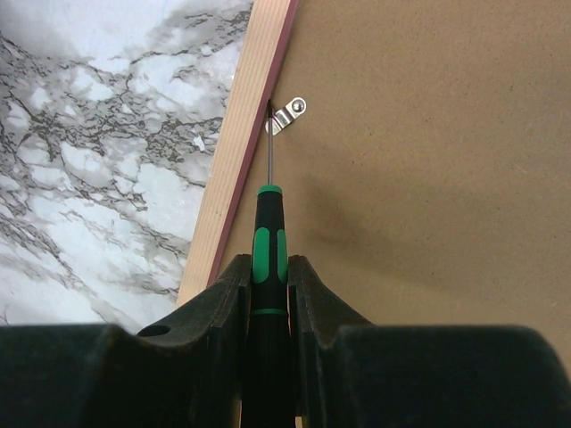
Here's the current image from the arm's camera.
How far from the camera would you say the spot at pixel <176, 56> is (mm)? A rough figure will do.
Answer: 181 millimetres
For this photo, is the spot at pixel <175, 268> or the spot at pixel <455, 63> closer to the camera?
Answer: the spot at pixel <455, 63>
What distance separates the spot at pixel <479, 364> from the camera (mm)? A rough figure will do.
Answer: 31 millimetres
distance camera the spot at pixel <515, 224>
In mm, please. A rough figure will do.
Answer: 151 millimetres
is the spot at pixel <497, 51> more distant from the lens than the spot at pixel <158, 232>
Answer: nope
